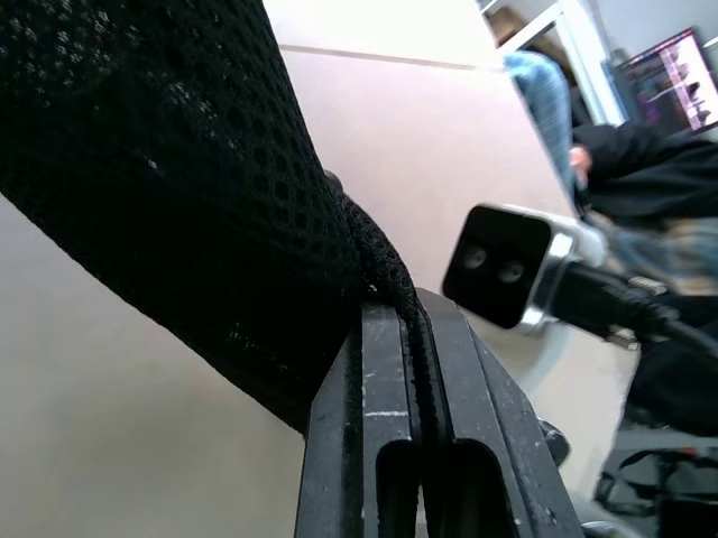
The distance between the lens and the spot at 229,76 is 2.6 inches.
Going straight from the spot at 228,187 to the spot at 287,122 covers 0.6 inches.
The distance between the camera and the spot at 287,122 comes out to 2.8 inches.
